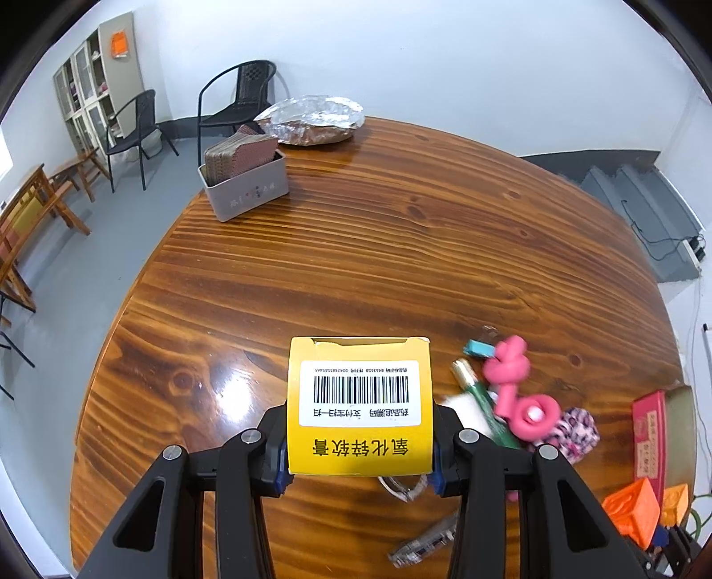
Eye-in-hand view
Question: Please tell me the depth of the spot at (257, 225) as seen from the camera. (Unit: m)
Answer: about 0.31 m

Question: Guess how far the spot at (139, 341) is from the lens. (Unit: m)
Answer: about 0.22 m

Question: Let me know the depth of the spot at (384, 454). (Unit: m)
Answer: about 0.07 m

Question: depth of the spot at (348, 93)
(Unit: m)
Answer: about 1.34 m

